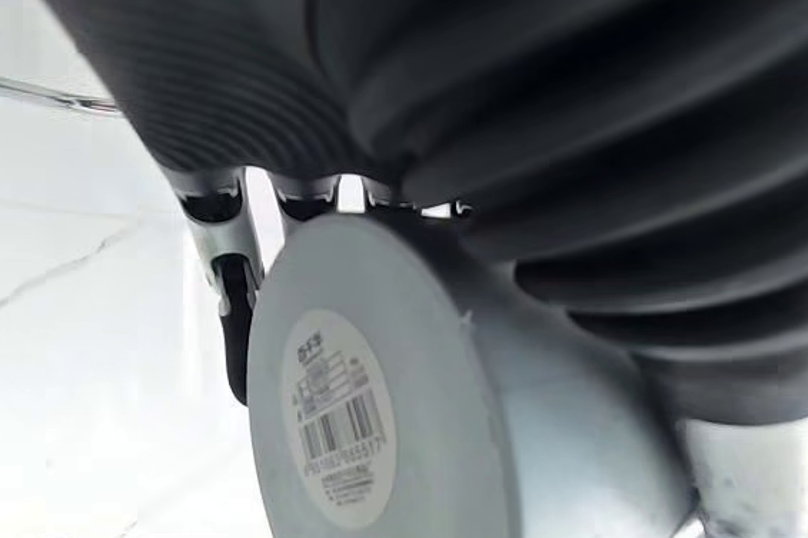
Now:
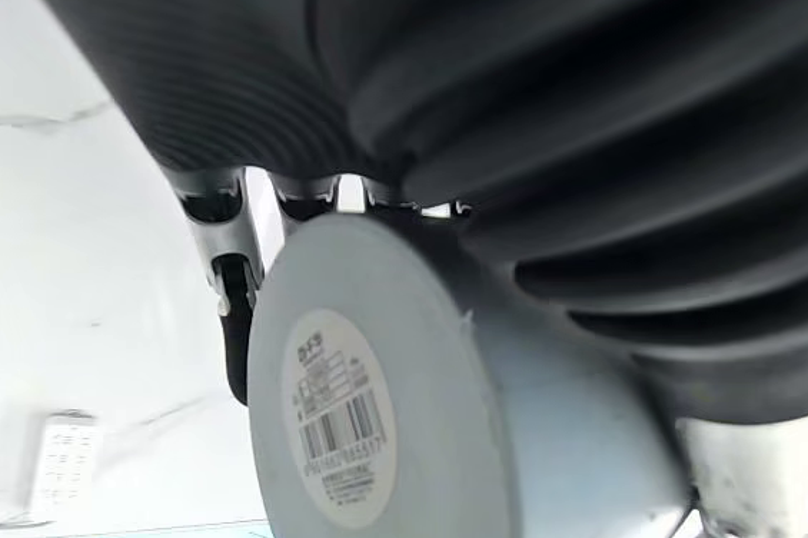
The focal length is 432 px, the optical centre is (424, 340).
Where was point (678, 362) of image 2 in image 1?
on the gripper
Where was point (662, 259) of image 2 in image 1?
on the gripper
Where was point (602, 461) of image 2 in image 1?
moved
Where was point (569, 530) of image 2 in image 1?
moved
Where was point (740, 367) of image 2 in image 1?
on the gripper
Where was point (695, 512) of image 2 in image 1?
on the gripper
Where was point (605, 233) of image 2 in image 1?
on the gripper
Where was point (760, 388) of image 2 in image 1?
on the gripper
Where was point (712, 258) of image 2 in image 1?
on the gripper
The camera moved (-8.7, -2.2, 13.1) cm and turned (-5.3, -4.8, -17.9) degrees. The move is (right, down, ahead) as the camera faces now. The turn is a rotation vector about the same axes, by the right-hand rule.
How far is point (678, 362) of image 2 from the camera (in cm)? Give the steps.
Match in image 1: it moves with the camera, so can't triangulate
Depth ≈ 6.4 cm
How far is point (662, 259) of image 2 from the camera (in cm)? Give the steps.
Match in image 1: it moves with the camera, so can't triangulate
Depth ≈ 5.6 cm
